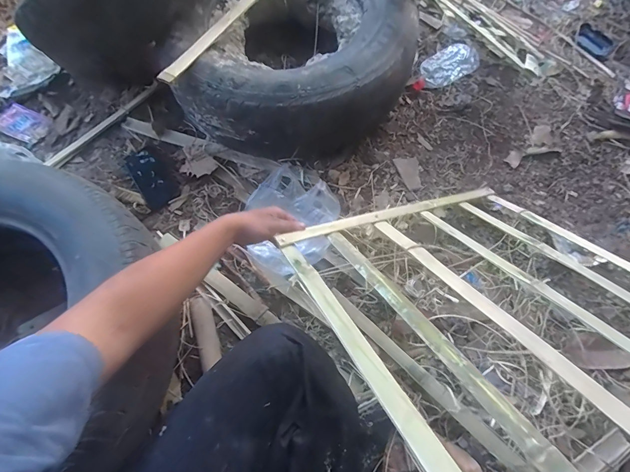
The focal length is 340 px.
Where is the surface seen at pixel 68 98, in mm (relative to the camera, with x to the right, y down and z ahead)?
(-666, -371, 911)

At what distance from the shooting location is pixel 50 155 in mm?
806

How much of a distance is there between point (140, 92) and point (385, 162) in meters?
0.646

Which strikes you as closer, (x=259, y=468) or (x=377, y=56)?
(x=259, y=468)

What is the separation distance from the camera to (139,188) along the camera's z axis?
769 mm

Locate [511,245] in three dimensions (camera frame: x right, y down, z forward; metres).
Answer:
(0.418, 0.020, 0.717)

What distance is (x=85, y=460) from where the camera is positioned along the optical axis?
41.4cm

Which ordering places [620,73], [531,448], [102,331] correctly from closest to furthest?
[531,448]
[102,331]
[620,73]

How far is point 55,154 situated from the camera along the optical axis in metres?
0.809

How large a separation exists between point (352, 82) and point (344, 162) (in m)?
0.190

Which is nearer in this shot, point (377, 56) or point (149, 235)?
point (149, 235)

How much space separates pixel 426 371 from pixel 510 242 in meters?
0.336

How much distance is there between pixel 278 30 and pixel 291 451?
3.034 feet

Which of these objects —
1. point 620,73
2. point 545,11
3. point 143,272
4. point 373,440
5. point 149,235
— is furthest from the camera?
point 545,11

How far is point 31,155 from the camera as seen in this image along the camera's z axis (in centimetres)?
79.3

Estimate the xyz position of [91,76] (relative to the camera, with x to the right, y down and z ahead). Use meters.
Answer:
(-0.506, -0.362, 0.762)

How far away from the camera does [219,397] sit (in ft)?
1.451

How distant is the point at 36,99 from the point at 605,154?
149.2 cm

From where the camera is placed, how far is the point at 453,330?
2.100ft

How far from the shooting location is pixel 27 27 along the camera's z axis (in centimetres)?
69.3

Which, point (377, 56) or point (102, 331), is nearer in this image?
point (102, 331)

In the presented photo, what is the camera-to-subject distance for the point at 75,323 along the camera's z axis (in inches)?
13.61

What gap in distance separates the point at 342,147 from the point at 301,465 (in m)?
0.592
